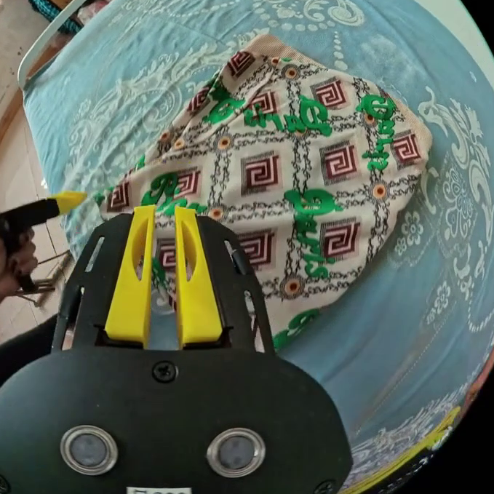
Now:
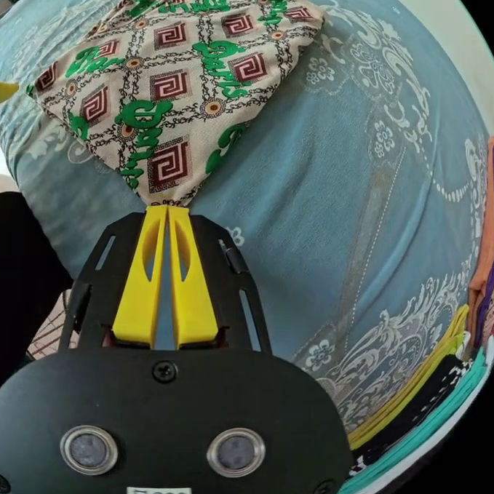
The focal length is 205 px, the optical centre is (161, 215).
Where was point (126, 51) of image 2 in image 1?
[208, 192]
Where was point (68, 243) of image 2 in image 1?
hidden
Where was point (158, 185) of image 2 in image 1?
hidden
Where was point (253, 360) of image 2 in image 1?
on the gripper
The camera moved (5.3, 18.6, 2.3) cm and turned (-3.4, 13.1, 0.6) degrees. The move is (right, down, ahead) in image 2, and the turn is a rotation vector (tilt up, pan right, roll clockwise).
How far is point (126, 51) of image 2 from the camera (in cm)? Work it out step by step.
In image 1: (208, 192)
Lens distortion: too large to triangulate
Depth ≈ 23.0 cm
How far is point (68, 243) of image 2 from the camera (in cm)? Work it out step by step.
In image 1: hidden, so can't triangulate
Depth ≈ 24.0 cm
